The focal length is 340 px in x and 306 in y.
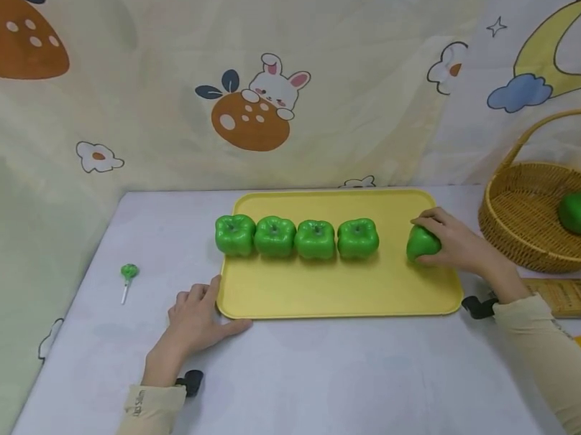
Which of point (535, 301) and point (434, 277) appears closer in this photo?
point (535, 301)

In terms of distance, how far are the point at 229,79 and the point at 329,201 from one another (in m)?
0.33

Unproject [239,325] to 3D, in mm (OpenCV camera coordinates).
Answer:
(-81, 196, 561)

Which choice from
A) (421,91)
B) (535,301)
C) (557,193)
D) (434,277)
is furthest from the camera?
(557,193)

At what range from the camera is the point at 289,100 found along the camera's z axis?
0.52m

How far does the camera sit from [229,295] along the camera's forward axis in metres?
0.60

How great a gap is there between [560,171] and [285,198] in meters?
0.58

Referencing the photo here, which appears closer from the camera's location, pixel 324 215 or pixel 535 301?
pixel 535 301

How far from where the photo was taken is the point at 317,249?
571mm

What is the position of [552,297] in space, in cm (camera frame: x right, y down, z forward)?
(42.8, 14.6, 51.1)

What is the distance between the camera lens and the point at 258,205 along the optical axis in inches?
28.71

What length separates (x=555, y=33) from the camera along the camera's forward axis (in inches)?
17.34

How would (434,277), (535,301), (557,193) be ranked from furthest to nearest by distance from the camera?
(557,193)
(434,277)
(535,301)

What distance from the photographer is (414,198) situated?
0.70 m

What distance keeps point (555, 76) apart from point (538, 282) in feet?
1.24

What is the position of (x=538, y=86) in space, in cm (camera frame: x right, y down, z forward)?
(40.7, -24.1, 51.1)

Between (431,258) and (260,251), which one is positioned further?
(260,251)

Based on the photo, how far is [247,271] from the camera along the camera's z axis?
0.63m

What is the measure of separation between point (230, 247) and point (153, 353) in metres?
0.21

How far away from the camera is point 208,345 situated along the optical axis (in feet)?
1.68

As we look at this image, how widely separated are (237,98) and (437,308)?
0.51 meters

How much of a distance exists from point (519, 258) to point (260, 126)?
1.743 feet

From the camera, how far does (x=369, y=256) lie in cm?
62.2
